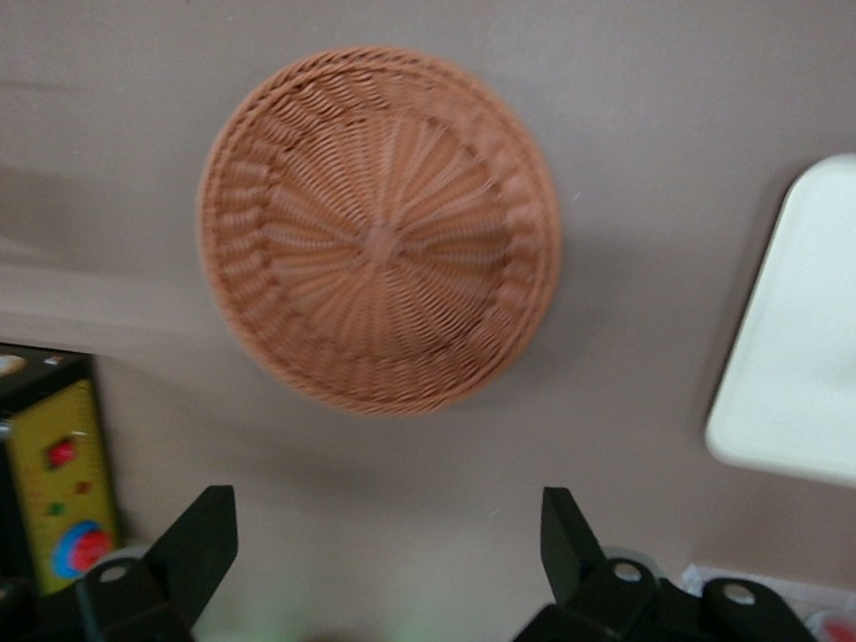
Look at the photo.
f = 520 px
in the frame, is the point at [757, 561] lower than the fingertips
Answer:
Yes.
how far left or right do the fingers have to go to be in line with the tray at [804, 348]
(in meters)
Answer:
About 0.330 m right.
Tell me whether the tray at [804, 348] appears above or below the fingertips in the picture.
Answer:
The tray at [804, 348] appears above the fingertips in the picture.
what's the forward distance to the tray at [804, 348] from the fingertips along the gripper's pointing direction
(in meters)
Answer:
0.274 m.
